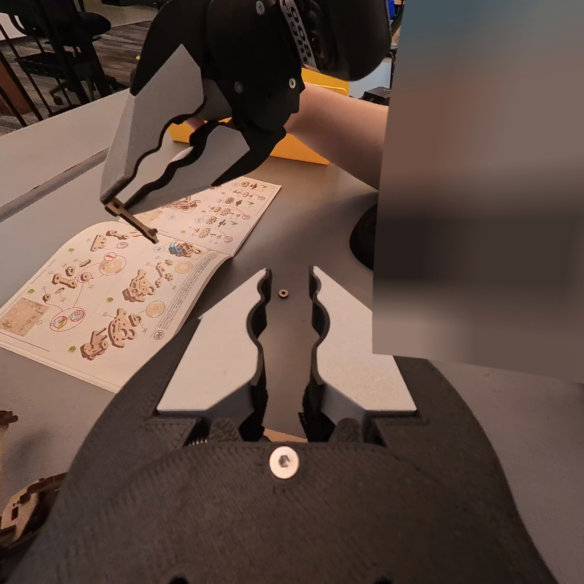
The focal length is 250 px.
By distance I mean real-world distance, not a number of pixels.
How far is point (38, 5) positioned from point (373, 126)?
1868mm

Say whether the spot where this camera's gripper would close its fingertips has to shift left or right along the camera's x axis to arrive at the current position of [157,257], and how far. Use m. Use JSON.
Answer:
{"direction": "left", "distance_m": 0.125}

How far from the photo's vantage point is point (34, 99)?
6.942ft

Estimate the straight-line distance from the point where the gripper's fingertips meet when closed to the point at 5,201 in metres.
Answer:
0.36

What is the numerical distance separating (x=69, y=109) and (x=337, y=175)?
105.68 inches

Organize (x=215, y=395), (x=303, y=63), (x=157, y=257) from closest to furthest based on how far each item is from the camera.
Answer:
(x=215, y=395) → (x=303, y=63) → (x=157, y=257)

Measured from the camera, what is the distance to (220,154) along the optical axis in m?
0.17

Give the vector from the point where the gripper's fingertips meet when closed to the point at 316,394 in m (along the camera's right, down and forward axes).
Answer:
(0.008, 0.045, -0.078)

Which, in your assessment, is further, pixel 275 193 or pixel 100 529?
pixel 275 193

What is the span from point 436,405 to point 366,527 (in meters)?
0.04

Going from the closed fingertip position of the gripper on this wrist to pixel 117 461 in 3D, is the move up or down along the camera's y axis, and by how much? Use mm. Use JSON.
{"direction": "down", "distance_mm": 52}

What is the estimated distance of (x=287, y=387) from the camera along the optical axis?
18.2 cm

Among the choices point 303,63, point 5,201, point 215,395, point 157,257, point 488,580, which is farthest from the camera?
point 5,201

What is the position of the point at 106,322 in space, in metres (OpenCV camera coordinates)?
(-0.147, 0.024, 0.194)

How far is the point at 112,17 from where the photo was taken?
162.80 inches

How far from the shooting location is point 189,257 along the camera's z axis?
23.3 cm

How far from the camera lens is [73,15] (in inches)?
58.31

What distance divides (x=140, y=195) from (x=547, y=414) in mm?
333

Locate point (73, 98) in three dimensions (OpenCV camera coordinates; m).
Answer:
(-1.984, -1.754, 2.224)

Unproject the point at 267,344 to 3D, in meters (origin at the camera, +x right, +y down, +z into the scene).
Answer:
(-0.020, 0.043, 0.202)

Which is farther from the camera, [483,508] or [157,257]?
[157,257]

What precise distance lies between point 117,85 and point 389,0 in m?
2.66

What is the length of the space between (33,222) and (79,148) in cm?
18.1

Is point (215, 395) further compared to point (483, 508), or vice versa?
point (215, 395)

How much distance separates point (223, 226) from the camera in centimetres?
28.4

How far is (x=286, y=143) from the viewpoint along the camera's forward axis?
14.98 inches

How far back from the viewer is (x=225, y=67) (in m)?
0.15
